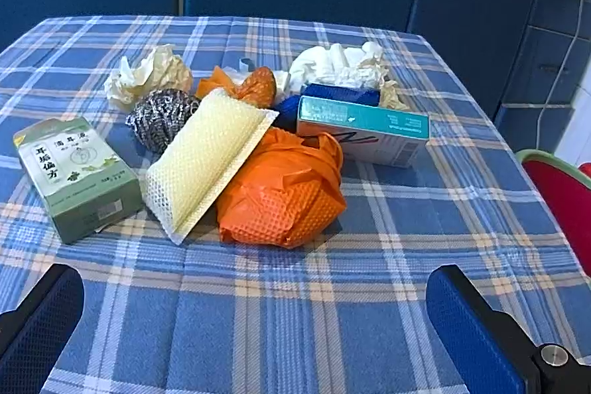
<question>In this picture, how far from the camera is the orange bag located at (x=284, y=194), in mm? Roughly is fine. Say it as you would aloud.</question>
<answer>Two hundred thirteen millimetres.</answer>
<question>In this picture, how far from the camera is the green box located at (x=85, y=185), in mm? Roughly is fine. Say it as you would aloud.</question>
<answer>Two hundred nineteen millimetres.</answer>
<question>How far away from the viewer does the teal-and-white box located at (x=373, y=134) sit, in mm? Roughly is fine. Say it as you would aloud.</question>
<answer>Two hundred sixty millimetres.</answer>
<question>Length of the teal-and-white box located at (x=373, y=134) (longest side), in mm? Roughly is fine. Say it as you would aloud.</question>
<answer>Eighty-seven millimetres.</answer>
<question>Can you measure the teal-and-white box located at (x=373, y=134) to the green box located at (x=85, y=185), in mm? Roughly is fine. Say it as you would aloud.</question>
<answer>One hundred eighty millimetres.</answer>
